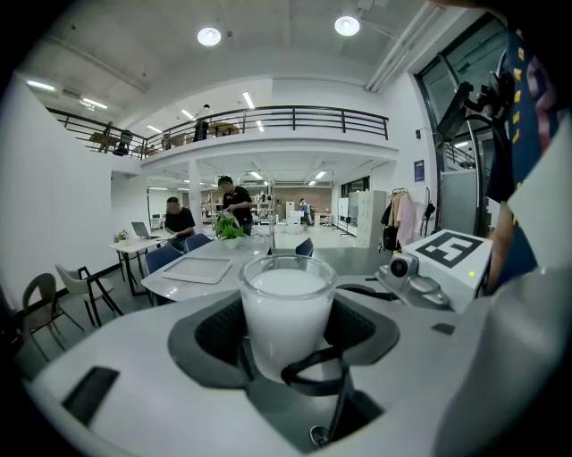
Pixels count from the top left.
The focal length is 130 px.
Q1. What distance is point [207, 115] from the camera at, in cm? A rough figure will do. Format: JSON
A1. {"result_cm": 290}

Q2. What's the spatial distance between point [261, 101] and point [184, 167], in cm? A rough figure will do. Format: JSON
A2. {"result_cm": 334}

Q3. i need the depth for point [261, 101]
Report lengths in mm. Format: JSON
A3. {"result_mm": 2982}

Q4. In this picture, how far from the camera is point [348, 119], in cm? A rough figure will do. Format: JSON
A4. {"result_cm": 287}

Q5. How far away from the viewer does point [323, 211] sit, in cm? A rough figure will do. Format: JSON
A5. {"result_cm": 665}

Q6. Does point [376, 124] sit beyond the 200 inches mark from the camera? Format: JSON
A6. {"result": false}

